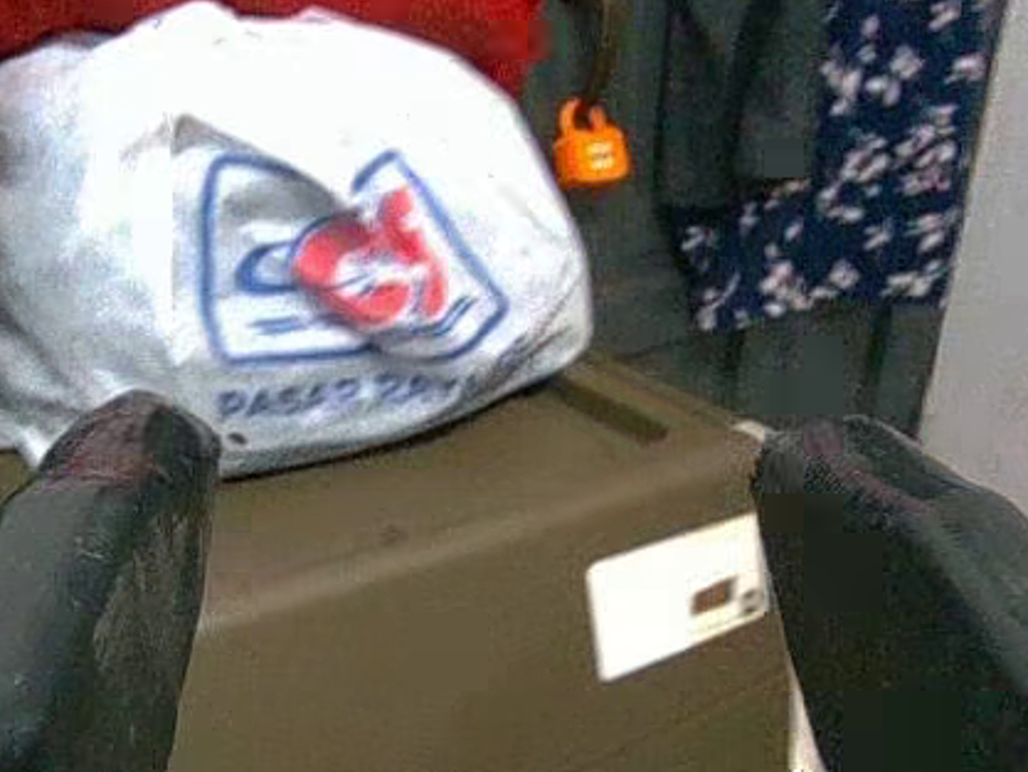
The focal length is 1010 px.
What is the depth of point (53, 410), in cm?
45.3
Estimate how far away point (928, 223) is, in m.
1.09
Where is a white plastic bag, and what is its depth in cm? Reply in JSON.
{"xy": [297, 228], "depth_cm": 44.5}
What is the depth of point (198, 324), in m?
0.43
